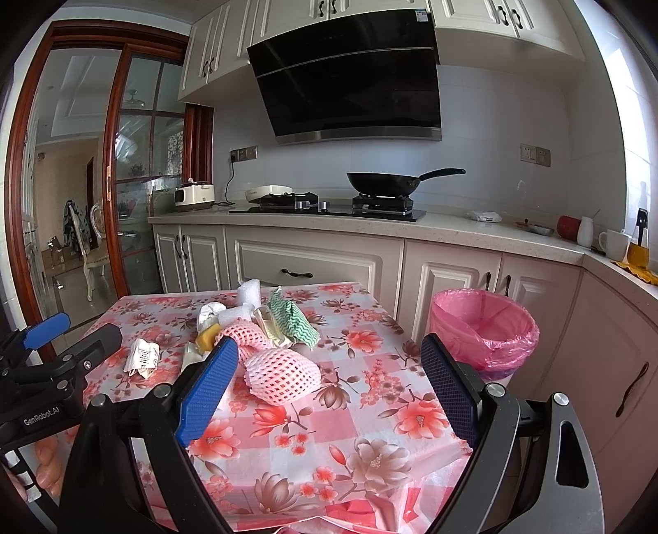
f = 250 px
- What is the 3D position of the pink liner relative to the camera, given as x, y, z in millimeters with axes x forward, y right, z down?
= [538, 381, 143]
- Express the location of the printed paper scrap relative to the camera as a 3D vector in millimeters, with the axes being x forward, y right, z down.
= [329, -324, 148]
